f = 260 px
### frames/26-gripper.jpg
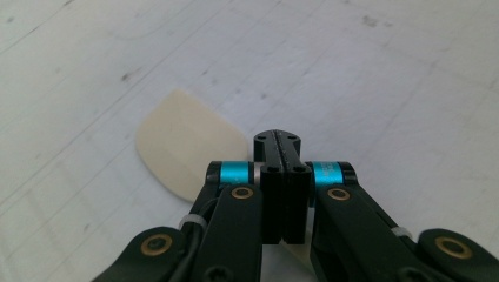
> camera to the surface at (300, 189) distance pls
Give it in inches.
2.9
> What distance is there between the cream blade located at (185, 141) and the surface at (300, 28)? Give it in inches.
3.6
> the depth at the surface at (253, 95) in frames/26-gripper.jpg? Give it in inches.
5.2
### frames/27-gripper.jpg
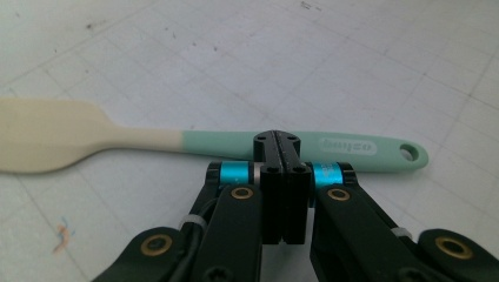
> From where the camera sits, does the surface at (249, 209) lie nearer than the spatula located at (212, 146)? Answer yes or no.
yes
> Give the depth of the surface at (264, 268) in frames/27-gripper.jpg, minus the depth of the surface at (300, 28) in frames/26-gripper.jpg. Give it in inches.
-2.2
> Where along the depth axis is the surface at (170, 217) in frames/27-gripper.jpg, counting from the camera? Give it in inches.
4.0
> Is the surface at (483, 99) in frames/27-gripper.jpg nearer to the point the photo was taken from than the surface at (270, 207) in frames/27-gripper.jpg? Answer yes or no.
no
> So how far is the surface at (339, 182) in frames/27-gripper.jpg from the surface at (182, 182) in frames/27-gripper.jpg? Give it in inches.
2.5
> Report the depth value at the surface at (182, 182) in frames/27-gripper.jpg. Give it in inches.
4.3
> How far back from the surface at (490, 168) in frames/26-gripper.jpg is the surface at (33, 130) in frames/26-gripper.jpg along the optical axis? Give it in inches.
2.2
